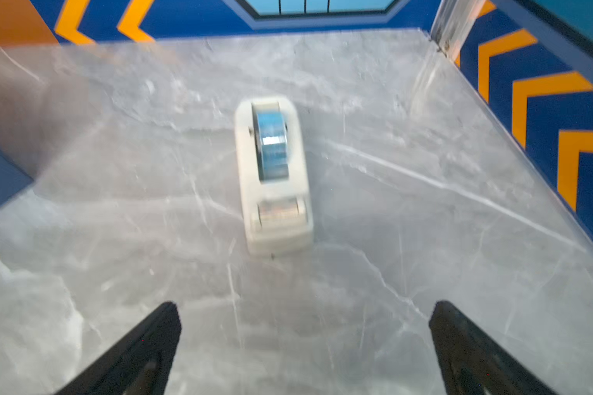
Is the white tape dispenser at column 272, row 177 left or right of the robot hand?
left
Along the approach direction, how far must the gripper still advance to reach the white tape dispenser at column 272, row 177 in mm? No need to be exact.
111 mm
